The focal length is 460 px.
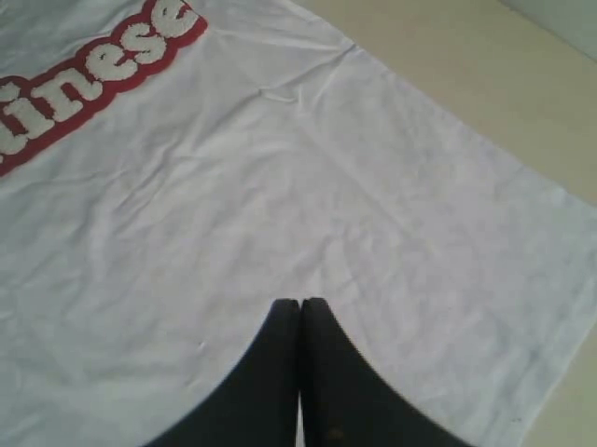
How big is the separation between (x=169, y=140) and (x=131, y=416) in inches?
8.27

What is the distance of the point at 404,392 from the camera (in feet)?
1.03

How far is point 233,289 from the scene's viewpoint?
13.29 inches

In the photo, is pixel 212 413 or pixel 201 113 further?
pixel 201 113

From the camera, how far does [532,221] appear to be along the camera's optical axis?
37.2cm

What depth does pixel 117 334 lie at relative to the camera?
321 millimetres

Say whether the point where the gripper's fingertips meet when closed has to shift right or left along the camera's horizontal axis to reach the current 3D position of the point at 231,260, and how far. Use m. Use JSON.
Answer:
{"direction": "left", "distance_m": 0.051}

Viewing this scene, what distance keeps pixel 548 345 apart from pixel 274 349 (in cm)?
31.3

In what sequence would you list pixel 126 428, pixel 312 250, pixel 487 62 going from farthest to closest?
1. pixel 487 62
2. pixel 312 250
3. pixel 126 428

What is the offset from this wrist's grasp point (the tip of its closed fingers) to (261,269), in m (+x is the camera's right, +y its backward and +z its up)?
(-0.028, -0.224, -0.015)

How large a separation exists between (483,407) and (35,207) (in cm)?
35.6

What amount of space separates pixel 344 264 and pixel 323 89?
6.52 inches

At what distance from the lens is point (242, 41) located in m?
0.44

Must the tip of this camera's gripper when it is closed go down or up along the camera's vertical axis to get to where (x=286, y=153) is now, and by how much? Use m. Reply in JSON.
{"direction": "up", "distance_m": 0.078}

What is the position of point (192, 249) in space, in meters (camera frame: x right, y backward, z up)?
(-0.079, -0.349, -0.033)

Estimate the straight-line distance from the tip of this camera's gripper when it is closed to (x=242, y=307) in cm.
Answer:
22.0

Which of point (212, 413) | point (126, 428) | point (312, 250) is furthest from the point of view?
point (312, 250)

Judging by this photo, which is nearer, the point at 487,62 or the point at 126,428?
the point at 126,428

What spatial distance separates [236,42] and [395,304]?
27.8 cm

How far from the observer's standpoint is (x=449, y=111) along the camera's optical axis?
414mm

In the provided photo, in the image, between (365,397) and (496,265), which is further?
(496,265)

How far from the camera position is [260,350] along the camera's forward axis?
89 mm

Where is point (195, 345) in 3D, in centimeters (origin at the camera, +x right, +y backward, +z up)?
(-7.0, -32.0, -9.8)

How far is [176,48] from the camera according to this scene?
1.398 feet

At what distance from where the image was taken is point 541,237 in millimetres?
366

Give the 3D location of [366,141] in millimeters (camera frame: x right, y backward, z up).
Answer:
(60, -397, 55)

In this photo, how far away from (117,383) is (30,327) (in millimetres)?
74
